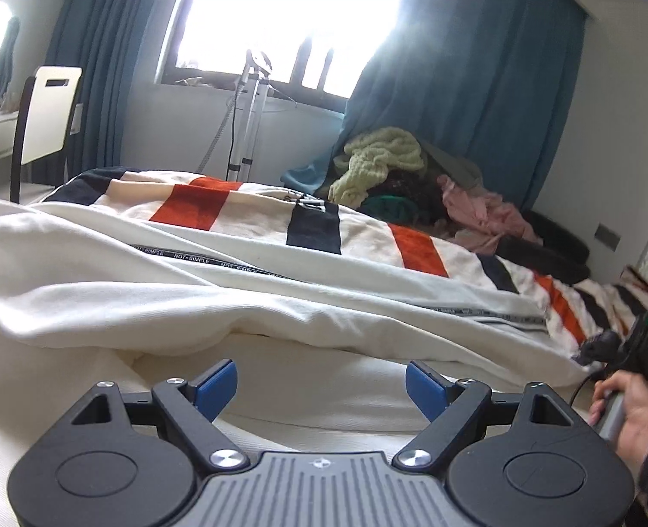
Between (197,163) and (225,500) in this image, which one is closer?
(225,500)

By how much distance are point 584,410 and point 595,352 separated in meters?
0.090

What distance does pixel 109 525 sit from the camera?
1.20 inches

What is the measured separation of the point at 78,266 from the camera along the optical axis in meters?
0.251

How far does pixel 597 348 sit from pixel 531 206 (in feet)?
6.350

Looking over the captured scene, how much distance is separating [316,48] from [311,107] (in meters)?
0.405

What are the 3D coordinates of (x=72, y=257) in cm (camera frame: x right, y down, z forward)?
(-25.2, -1.1, 25.2)

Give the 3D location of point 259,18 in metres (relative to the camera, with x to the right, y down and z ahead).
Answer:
(-0.362, -1.418, 1.424)

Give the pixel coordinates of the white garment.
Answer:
(189, 298)

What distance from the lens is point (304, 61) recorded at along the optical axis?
1570mm

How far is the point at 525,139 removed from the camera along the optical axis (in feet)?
5.455

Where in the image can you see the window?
[284, 26]

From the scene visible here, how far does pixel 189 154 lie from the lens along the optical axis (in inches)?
61.86

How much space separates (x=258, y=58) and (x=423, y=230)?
3.613ft

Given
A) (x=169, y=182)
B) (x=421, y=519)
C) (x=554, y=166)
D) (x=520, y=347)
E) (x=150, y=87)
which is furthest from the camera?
(x=554, y=166)

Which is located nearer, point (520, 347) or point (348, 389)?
point (348, 389)

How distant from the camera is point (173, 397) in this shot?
0.266ft

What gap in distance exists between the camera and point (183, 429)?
6.6 centimetres

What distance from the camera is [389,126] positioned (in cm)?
156.6
